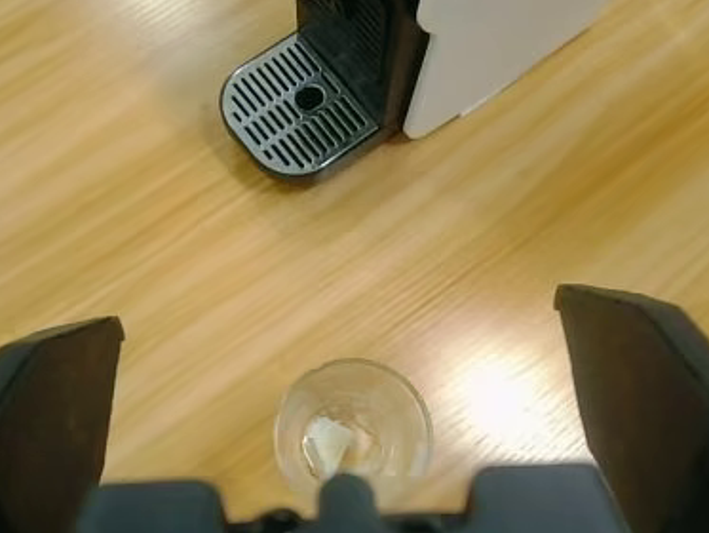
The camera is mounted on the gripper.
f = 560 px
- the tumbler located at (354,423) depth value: 33 cm
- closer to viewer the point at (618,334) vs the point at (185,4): the point at (618,334)
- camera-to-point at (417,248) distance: 37 cm
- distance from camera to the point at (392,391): 33 cm
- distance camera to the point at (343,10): 32 cm
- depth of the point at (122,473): 30 cm
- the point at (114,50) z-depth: 40 cm
